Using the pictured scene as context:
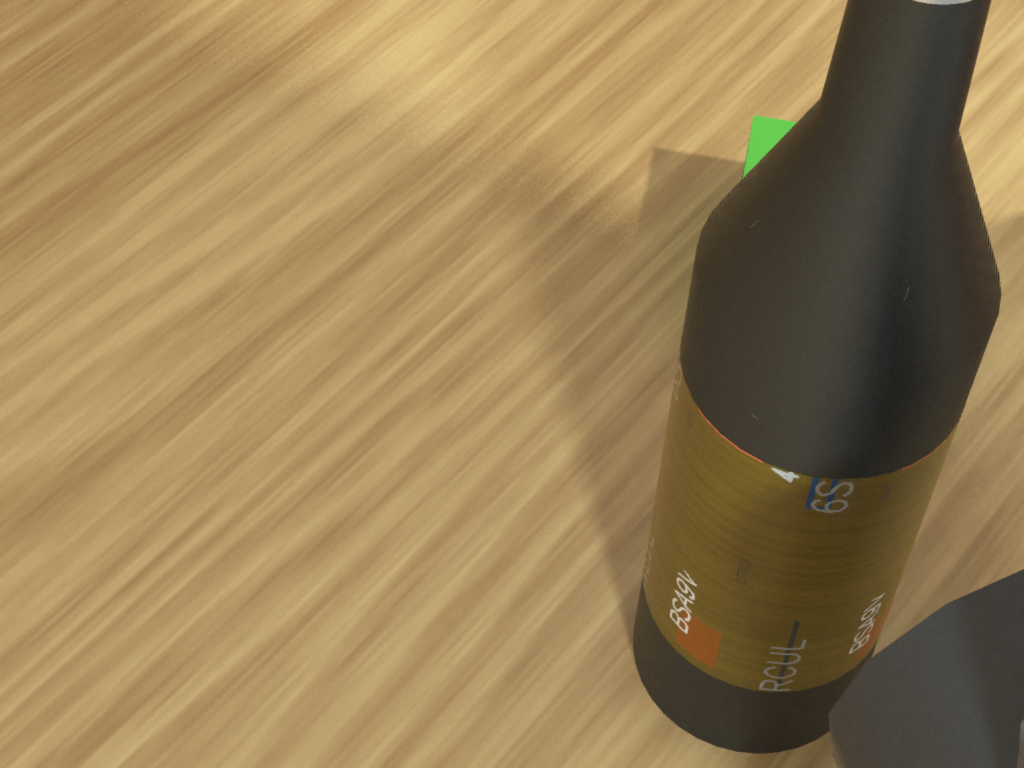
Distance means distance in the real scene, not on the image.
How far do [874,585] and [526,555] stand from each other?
0.146 meters

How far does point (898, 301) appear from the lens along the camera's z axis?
427mm

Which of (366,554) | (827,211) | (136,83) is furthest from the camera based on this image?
(136,83)

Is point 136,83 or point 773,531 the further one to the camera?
point 136,83

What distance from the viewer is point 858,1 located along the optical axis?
38.9 centimetres

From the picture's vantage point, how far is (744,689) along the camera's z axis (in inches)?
21.81

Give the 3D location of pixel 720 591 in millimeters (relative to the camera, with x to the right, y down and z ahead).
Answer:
(59, 58, 521)

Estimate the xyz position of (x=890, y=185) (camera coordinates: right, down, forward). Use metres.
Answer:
(0.084, -0.044, 0.413)

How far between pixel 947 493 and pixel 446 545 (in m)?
0.177

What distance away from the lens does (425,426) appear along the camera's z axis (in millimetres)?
659

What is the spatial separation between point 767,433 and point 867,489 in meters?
0.033

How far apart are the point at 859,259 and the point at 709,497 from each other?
98 millimetres

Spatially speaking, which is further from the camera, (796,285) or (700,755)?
(700,755)

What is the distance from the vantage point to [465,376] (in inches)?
26.53

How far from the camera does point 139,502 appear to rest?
2.084ft

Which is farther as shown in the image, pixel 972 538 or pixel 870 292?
pixel 972 538

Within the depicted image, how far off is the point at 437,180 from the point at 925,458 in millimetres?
311

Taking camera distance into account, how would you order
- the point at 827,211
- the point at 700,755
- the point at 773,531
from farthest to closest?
the point at 700,755 → the point at 773,531 → the point at 827,211

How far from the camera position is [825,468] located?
46.3cm

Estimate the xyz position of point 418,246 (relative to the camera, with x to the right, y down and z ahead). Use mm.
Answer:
(-36, -53, 712)

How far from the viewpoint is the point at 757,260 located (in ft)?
1.434

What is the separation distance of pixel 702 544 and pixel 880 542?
1.92 inches

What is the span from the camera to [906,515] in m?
0.493
